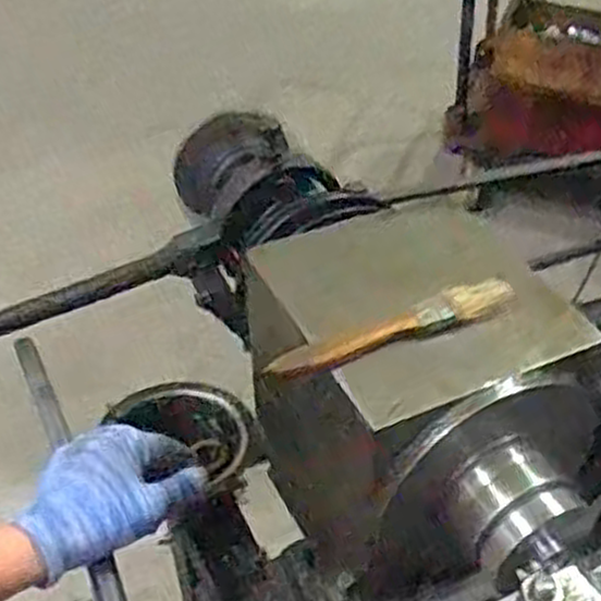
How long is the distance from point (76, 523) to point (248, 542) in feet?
0.789

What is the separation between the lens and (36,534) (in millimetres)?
512

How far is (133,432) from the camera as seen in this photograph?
563 mm

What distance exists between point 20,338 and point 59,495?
0.536 feet

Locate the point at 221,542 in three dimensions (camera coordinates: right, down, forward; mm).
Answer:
(-66, 208, 733)

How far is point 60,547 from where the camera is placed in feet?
1.678

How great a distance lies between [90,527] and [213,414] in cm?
27.8

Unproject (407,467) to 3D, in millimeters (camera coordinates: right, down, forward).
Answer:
(58, 89, 447)

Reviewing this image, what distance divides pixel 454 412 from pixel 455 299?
2.83 inches

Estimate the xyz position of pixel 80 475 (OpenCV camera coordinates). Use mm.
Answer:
(-135, 109, 544)

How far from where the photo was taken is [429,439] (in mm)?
445

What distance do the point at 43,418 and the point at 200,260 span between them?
185mm

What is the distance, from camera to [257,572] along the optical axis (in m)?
0.722

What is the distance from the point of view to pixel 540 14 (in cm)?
200.0

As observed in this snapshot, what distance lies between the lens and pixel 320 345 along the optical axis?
463 millimetres

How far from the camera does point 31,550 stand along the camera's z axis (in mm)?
507

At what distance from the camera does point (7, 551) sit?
1.653 feet
